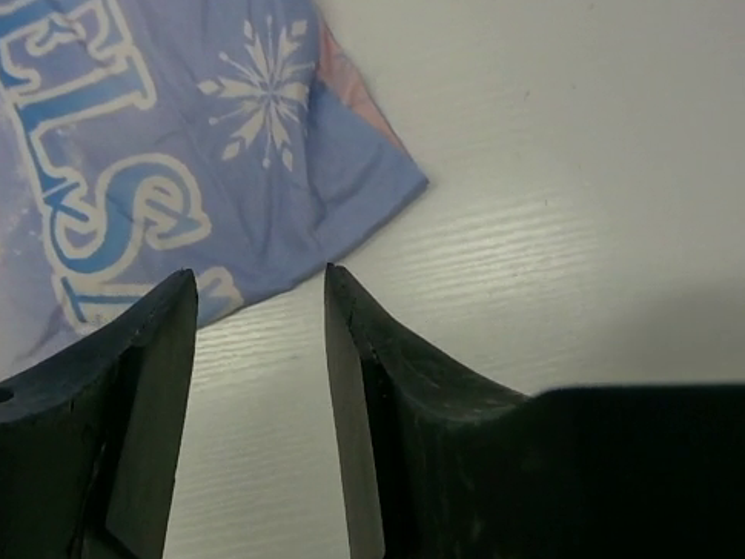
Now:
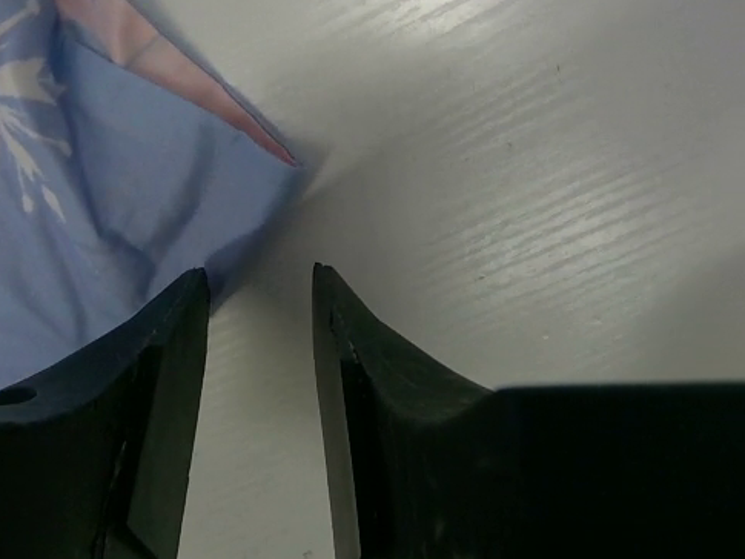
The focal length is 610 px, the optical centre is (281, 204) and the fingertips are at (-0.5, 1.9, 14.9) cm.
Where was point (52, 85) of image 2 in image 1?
[307, 104]
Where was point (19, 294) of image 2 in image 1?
[239, 212]
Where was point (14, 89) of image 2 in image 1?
[295, 96]
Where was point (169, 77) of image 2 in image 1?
[368, 120]
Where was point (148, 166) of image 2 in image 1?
[343, 160]
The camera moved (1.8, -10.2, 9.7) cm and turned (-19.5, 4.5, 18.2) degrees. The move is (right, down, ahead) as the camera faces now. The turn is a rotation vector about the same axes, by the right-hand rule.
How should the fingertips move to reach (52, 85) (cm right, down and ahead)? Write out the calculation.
Match in image 1: (307, 104)
Lens distortion: small
Corrected for the turn = (307, 104) rotated by (19.5, -4.5, -18.2) degrees = (187, -124)
Shift in y = -124 − 85 = -209 px
Pixels from centre = -124 − 204 = -328 px
Depth = (focal length × move down − pixels from centre × move ahead) / shift = (610 × (-10.2) − (-328) × 9.7) / (-209) = (-6222 − (-3181.6)) / (-209) = -3040.4 / (-209) = 14.5 cm
Right of the camera = (x − centre x) × depth / focal length = (52 − 281) × 14.5 / 610 = -5.4 cm
Down from the camera = (y − centre y) × depth / focal length = (85 − 204) × 14.5 / 610 = -2.8 cm
From the fingertips = (right, down, depth) − fingertips = (-5.4, -2.8, 14.5) − (-0.5, 1.9, 14.9) = (-4.9, -4.7, -0.4) cm
If I closed now, would that point be between the fingertips? no
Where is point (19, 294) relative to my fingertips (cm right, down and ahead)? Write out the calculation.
Match in image 1: (239, 212)
Lens distortion: small
Corrected for the turn = (239, 212) rotated by (19.5, -4.5, -18.2) degrees = (158, 22)
Shift in y = 22 − 294 = -272 px
Pixels from centre = 22 − 204 = -182 px
Depth = (focal length × move down − pixels from centre × move ahead) / shift = (610 × (-10.2) − (-182) × 9.7) / (-272) = (-6222 − (-1765.4)) / (-272) = -4456.6 / (-272) = 16.4 cm
Right of the camera = (x − centre x) × depth / focal length = (19 − 281) × 16.4 / 610 = -7.0 cm
Down from the camera = (y − centre y) × depth / focal length = (294 − 204) × 16.4 / 610 = 2.4 cm
From the fingertips = (right, down, depth) − fingertips = (-7.0, 2.4, 16.4) − (-0.5, 1.9, 14.9) = (-6.5, 0.5, 1.5) cm
If I closed now, would that point be between the fingertips? no
